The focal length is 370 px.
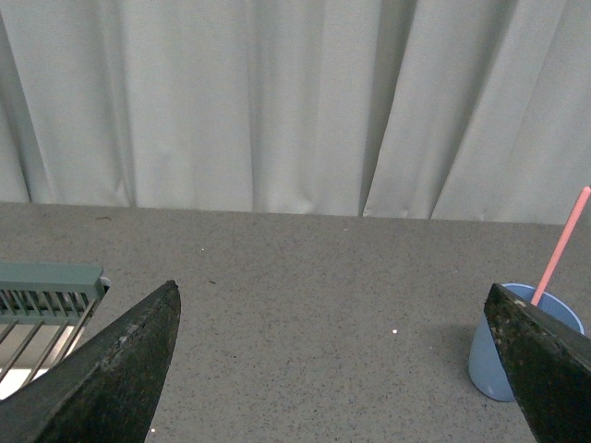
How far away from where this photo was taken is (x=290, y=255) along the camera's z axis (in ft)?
1.841

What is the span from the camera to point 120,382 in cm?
7.2

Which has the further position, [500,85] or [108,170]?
[108,170]

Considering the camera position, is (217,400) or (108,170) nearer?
(217,400)

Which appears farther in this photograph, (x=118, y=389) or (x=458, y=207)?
(x=458, y=207)

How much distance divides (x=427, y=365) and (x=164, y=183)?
49.4cm

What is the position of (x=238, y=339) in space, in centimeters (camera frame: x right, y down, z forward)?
(-6.5, 12.9, 42.5)

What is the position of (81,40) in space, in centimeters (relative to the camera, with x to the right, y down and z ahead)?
(-30.4, -26.7, 52.1)

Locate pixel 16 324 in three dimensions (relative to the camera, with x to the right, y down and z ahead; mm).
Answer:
(-370, 129, 484)

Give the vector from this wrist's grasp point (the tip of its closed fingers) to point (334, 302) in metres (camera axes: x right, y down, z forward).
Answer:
(0.042, 0.080, 0.382)

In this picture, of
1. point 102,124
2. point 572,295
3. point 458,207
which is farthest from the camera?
point 458,207

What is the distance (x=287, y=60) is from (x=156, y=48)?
186 millimetres

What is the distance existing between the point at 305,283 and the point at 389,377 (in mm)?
168

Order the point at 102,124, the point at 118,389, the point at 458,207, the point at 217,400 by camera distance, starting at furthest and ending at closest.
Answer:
the point at 458,207
the point at 102,124
the point at 217,400
the point at 118,389

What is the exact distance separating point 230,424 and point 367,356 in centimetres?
16.4

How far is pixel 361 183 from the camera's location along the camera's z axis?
0.634 meters

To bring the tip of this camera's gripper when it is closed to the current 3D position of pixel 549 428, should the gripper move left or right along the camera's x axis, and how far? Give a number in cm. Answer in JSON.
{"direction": "right", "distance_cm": 4.3}

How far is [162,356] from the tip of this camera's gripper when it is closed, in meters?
0.046

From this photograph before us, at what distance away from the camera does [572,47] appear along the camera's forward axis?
51.9 cm

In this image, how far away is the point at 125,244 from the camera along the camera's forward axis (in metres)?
0.567

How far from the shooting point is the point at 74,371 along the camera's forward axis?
2.58 inches

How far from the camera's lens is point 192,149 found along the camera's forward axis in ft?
1.973

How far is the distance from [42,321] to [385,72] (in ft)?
1.931

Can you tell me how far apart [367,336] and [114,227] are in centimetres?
43.4

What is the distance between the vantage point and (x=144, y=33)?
0.507 metres

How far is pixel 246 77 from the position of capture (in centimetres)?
53.7

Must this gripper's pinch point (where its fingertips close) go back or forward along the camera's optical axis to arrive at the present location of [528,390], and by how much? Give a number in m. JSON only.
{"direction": "back", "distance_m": 0.019}
